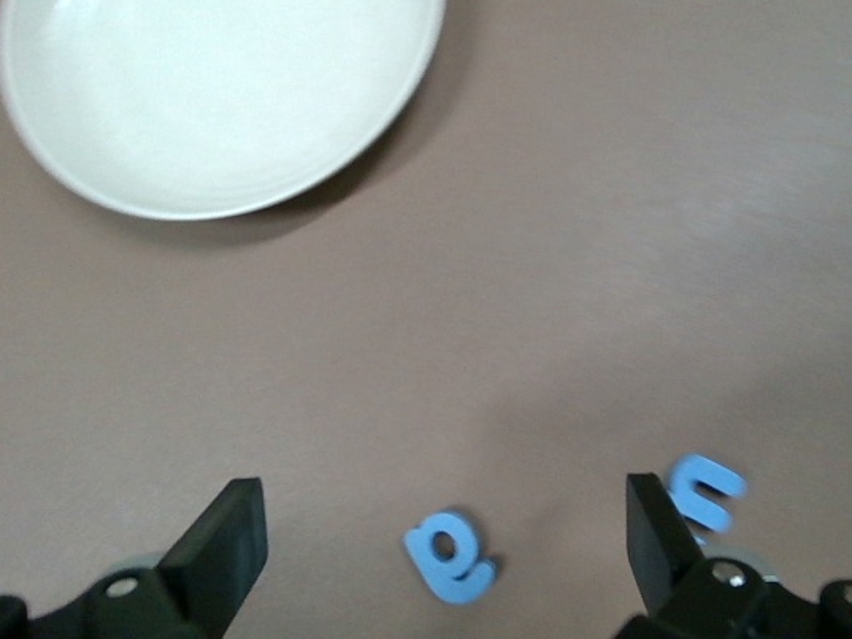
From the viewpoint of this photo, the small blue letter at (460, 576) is 23.2cm away.
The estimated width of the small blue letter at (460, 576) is 2.5cm.
